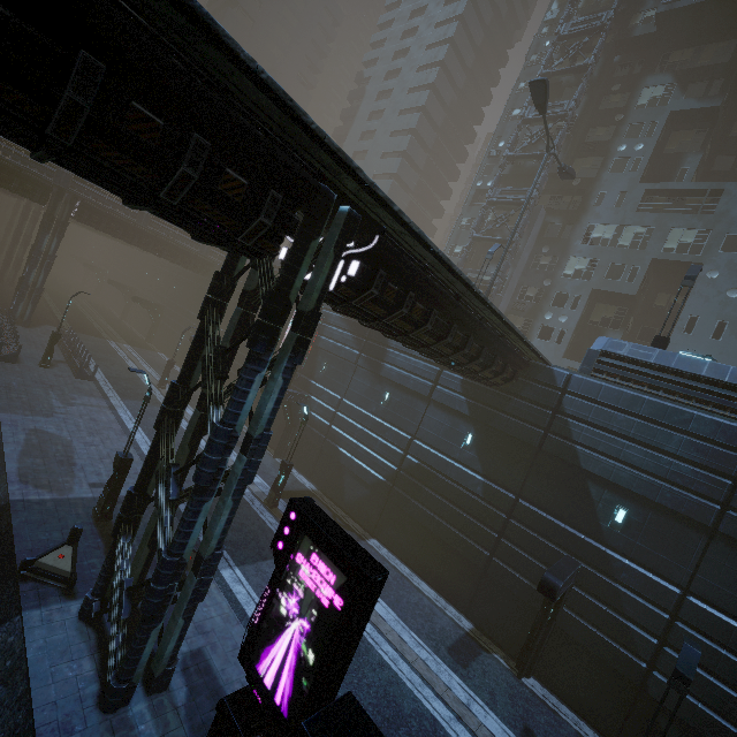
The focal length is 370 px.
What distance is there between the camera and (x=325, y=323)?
2705 centimetres

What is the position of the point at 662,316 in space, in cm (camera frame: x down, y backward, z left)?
(-427, -3002, -2397)

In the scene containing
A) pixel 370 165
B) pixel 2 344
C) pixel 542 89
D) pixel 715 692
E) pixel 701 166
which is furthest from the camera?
pixel 370 165

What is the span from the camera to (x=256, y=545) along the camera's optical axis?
51.0 ft

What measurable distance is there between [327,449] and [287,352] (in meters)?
16.6

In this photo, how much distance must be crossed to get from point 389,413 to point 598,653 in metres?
13.4

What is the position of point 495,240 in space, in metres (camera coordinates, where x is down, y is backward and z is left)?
(-11.51, -33.03, -11.41)

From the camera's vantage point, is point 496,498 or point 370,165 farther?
point 370,165

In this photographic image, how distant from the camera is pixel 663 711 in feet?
40.3

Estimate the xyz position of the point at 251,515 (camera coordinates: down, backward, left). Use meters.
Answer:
(7.01, -17.59, 5.58)

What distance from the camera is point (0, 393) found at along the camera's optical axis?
19.1 meters

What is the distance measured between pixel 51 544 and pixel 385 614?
11795 mm

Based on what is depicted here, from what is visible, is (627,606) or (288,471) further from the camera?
(288,471)

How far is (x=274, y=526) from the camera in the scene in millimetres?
17438

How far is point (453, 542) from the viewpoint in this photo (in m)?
17.5

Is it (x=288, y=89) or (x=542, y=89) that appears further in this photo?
(x=288, y=89)

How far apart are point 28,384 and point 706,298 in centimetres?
4325

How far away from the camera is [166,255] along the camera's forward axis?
122 ft

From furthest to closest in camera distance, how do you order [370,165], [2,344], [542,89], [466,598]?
[370,165]
[2,344]
[542,89]
[466,598]

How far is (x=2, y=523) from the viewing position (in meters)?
11.8

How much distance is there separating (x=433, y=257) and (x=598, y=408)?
35.6 feet

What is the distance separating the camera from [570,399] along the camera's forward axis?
15.9 meters

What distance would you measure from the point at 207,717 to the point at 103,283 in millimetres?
74409
